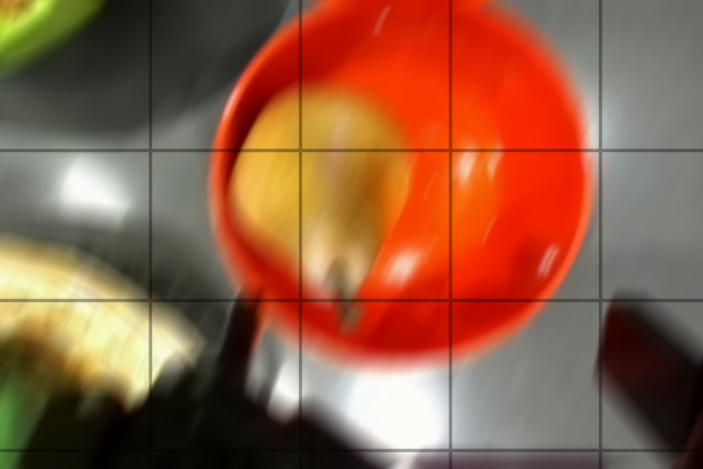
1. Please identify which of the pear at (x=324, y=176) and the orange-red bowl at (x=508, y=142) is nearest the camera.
From the camera's viewpoint, the closer of the pear at (x=324, y=176) and the orange-red bowl at (x=508, y=142) is the pear.
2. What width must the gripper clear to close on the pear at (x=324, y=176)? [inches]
The width of the pear at (x=324, y=176) is 2.3 in.
